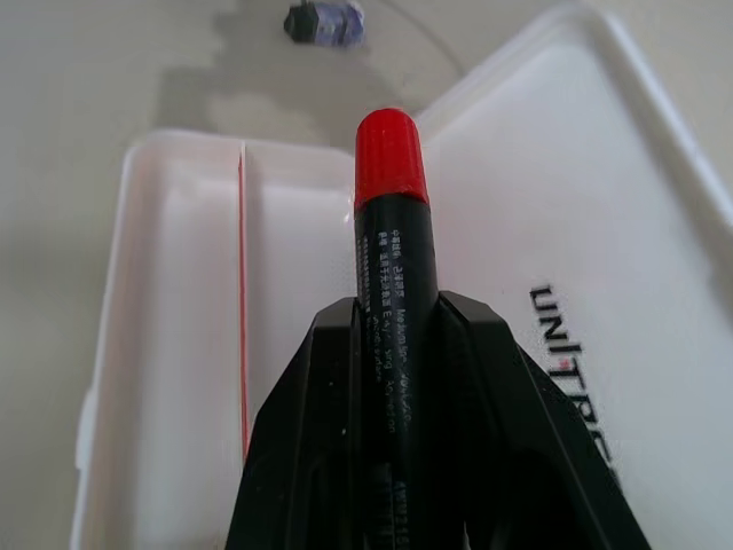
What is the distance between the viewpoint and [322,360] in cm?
6.9

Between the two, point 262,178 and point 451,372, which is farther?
point 262,178

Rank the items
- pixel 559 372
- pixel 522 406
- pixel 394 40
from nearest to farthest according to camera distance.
pixel 522 406, pixel 559 372, pixel 394 40

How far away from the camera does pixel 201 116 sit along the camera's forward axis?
0.184m

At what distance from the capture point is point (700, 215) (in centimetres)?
10.7

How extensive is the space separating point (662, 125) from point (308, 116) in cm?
13.7

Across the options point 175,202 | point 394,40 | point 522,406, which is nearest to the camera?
point 522,406

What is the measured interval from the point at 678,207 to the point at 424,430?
9.0 centimetres

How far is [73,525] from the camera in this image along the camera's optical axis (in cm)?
11.7

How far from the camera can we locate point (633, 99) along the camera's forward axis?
13.0 centimetres

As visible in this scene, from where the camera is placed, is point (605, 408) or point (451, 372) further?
point (605, 408)

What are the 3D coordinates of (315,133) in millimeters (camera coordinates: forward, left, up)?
(200, 19, 63)

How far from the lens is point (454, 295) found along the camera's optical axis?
8.9 centimetres

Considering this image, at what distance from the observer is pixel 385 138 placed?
10.3 cm

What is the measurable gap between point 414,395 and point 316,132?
15.4 cm

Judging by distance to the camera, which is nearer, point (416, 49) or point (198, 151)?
point (198, 151)

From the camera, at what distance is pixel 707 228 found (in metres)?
0.106

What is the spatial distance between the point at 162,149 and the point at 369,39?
5.07 inches

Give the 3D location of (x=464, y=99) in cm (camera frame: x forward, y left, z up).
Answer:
(17.5, -4.1, 6.9)

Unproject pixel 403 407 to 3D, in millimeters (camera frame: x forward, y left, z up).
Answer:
(74, -7, -22)

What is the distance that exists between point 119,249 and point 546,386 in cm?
14.3

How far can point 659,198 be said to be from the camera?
116 millimetres

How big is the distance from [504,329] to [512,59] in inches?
5.02
